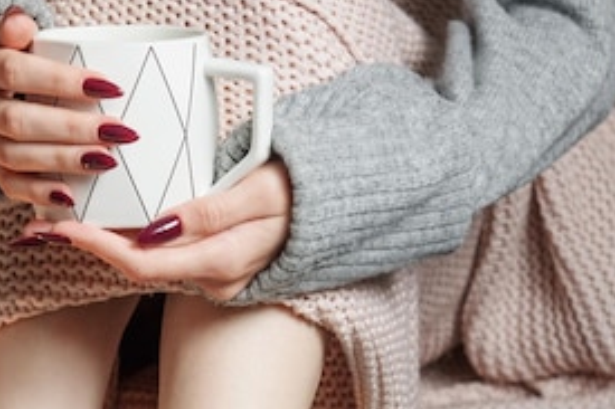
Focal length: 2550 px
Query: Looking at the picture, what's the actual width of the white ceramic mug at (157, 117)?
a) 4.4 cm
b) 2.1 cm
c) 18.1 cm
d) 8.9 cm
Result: d)
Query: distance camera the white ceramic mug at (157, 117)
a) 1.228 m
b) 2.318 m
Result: a)
